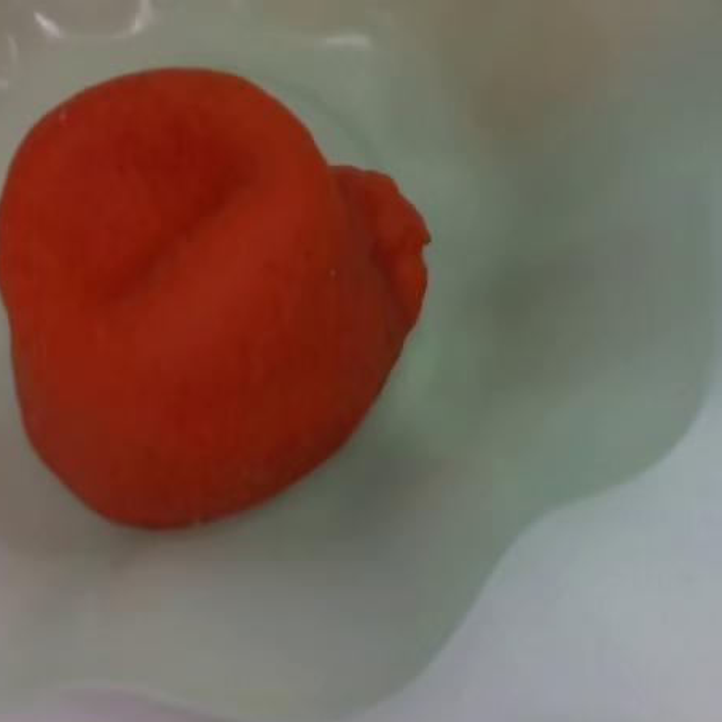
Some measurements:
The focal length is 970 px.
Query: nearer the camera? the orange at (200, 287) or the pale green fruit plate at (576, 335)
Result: The orange.
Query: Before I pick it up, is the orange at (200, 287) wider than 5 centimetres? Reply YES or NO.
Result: YES.
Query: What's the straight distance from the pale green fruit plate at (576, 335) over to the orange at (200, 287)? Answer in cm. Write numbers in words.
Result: Eight centimetres.
